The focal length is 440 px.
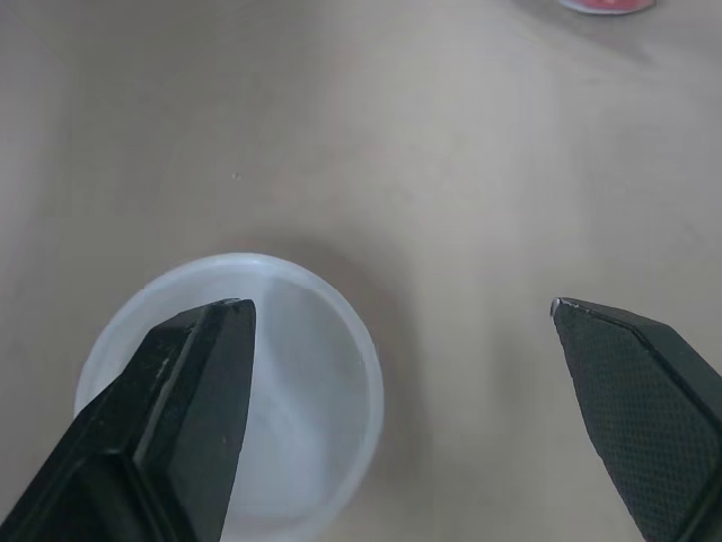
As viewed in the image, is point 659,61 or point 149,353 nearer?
point 149,353

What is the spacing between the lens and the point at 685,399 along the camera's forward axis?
2.46 inches

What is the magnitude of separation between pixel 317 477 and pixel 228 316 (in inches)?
2.11

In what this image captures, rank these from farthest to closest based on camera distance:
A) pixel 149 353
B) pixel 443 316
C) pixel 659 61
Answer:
pixel 659 61
pixel 443 316
pixel 149 353

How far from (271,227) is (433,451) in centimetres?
8.4

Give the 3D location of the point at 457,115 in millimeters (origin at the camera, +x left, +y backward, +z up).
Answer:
(-35, -168, 58)

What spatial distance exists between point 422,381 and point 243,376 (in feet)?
0.187

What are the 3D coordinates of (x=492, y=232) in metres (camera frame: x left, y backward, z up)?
(-0.043, -0.149, 0.013)

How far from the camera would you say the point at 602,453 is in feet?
0.278

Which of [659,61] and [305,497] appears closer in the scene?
[305,497]

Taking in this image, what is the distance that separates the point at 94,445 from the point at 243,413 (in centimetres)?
3.5

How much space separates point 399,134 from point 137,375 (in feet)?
0.419

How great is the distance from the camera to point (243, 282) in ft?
0.403

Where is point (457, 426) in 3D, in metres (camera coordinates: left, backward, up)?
(-0.026, -0.121, -0.042)

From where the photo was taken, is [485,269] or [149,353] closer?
[149,353]

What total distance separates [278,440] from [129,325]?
0.051 metres

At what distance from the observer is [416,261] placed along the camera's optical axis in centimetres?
14.5

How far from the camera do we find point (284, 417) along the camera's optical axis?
0.119 m

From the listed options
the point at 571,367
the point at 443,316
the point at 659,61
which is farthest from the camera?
the point at 659,61

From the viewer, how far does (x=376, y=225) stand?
150 mm

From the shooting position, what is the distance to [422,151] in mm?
161

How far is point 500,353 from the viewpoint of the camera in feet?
0.430

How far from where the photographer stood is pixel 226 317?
0.266ft
